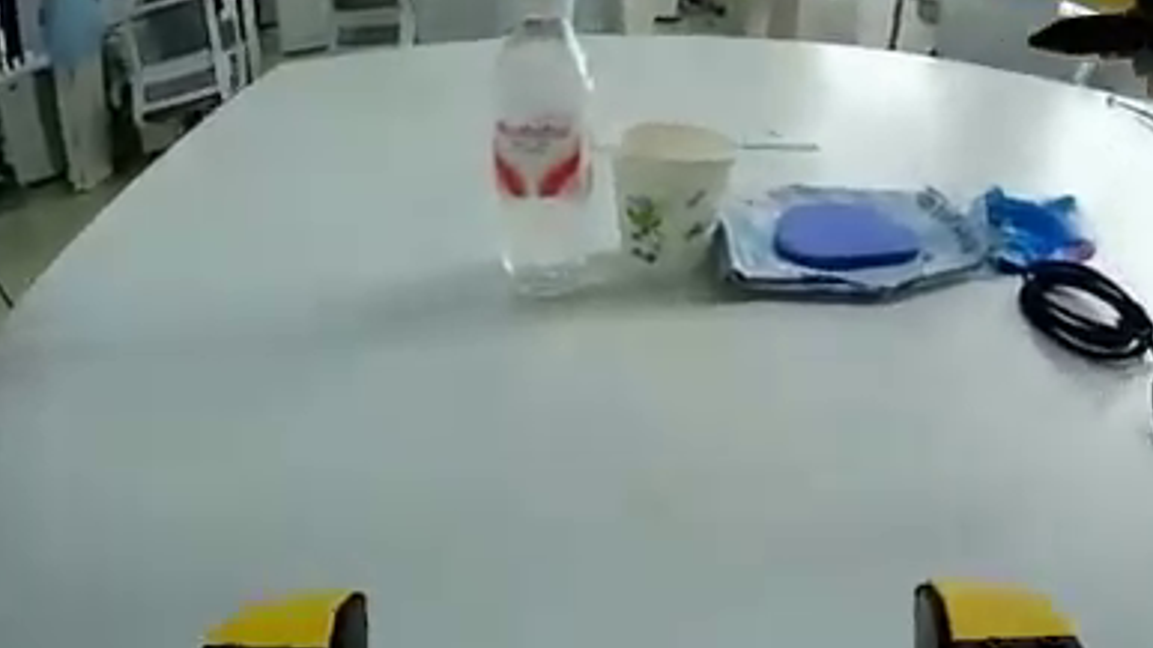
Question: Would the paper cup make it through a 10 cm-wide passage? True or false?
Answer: True

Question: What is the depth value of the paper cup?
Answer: 33.4 cm from the camera.

